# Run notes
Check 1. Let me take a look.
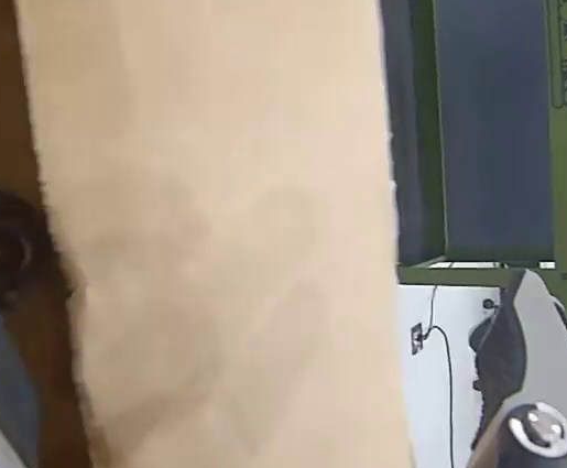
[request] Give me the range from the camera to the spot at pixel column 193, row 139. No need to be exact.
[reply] 154 millimetres.
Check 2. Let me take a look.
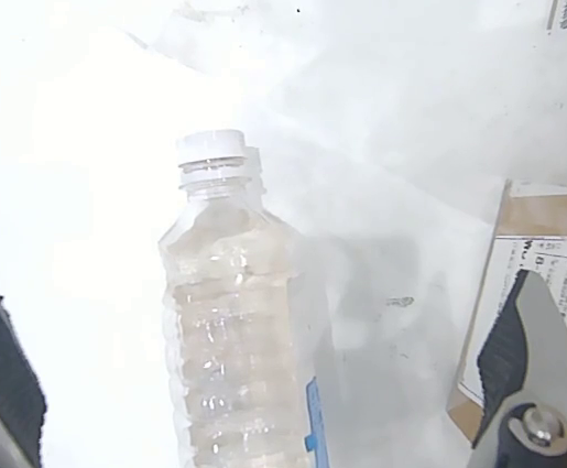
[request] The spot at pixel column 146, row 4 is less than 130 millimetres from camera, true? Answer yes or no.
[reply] No.
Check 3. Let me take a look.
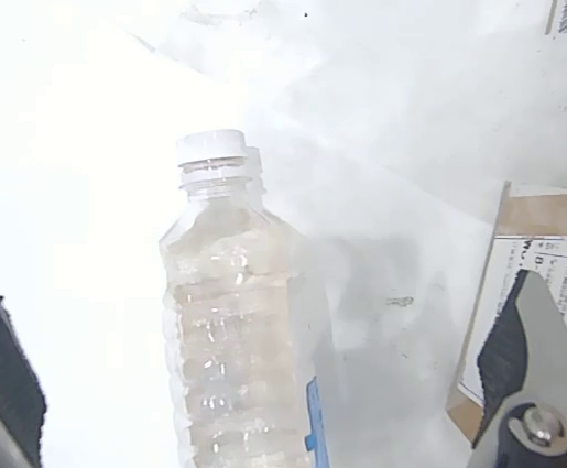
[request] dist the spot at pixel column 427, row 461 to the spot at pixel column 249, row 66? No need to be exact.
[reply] 219 millimetres.
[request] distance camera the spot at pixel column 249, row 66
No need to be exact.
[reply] 256 millimetres.
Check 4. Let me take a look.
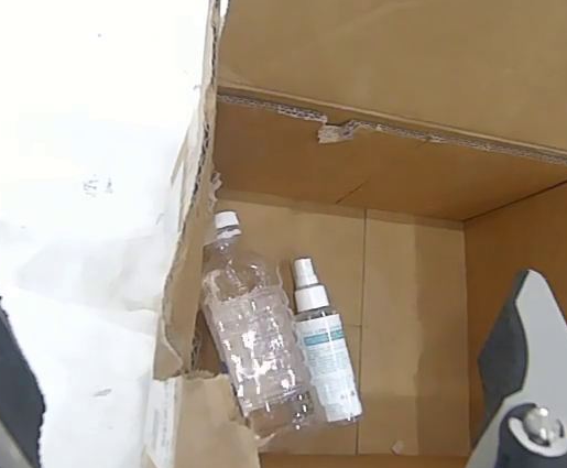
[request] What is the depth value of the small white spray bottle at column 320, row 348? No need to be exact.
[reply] 431 millimetres.
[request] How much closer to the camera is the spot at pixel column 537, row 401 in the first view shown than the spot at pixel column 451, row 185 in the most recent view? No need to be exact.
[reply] 353 millimetres.
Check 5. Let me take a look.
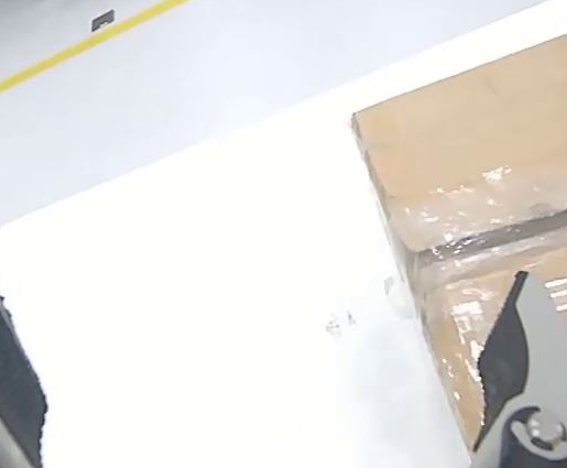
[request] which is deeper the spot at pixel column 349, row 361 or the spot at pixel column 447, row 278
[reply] The spot at pixel column 349, row 361.
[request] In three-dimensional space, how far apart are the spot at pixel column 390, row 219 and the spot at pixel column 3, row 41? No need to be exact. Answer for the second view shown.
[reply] 211 millimetres.
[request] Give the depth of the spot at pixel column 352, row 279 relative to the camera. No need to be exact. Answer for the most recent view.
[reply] 441 millimetres.
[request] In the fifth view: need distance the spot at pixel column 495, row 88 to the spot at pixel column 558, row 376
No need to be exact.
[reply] 221 millimetres.
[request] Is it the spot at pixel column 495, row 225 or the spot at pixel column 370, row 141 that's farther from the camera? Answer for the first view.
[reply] The spot at pixel column 495, row 225.
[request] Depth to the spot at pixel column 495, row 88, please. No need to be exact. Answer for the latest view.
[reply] 284 millimetres.
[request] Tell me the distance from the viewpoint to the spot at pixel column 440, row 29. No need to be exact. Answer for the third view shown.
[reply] 256 millimetres.
